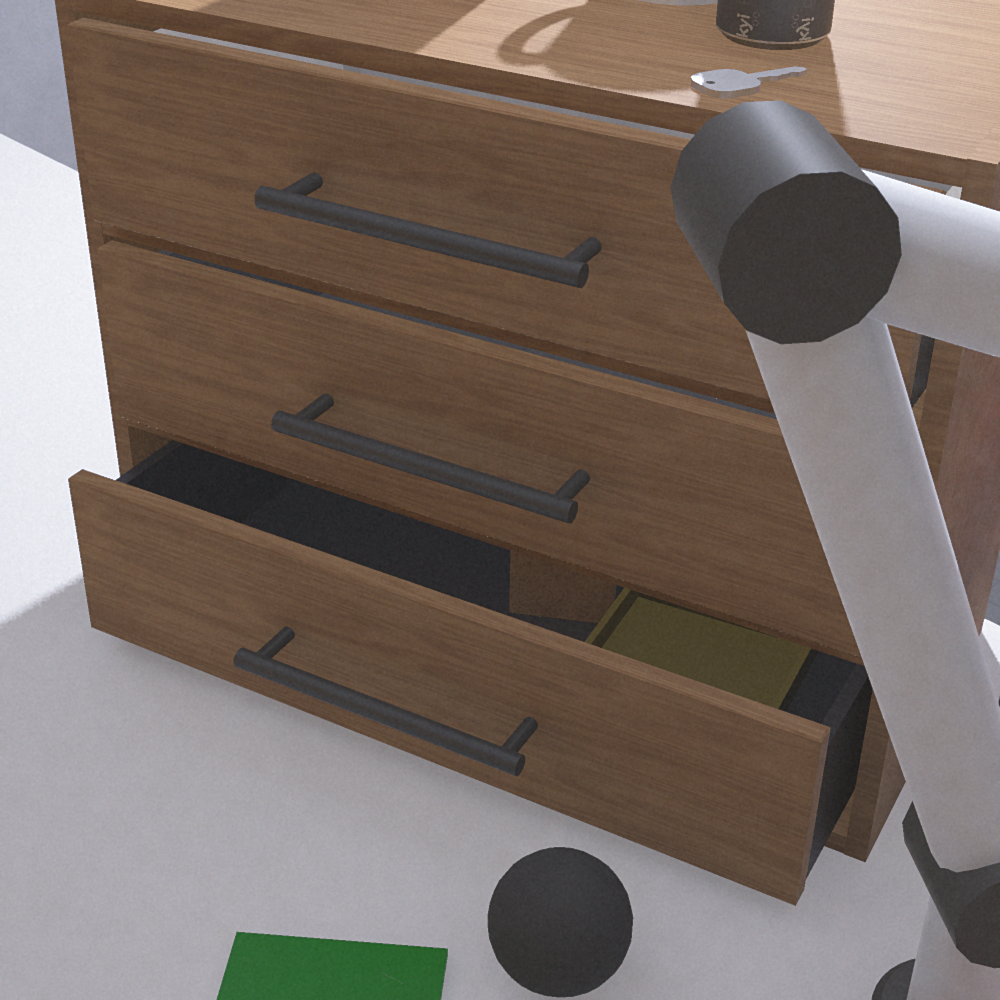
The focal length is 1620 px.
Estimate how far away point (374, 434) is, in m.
0.83
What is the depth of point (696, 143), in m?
0.49
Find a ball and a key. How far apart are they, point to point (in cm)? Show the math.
Ball: at (560, 922), depth ≈ 70.9 cm
Key: at (739, 81), depth ≈ 68.7 cm
Offset across the image ≈ 37.0 cm
Depth offset = 70.9 - 68.7 = 2.2 cm
Straight-line distance = √(offset across the image² + depth offset²) = √(37.0² + 2.2²) = 37.1 cm
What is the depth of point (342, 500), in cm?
106.9
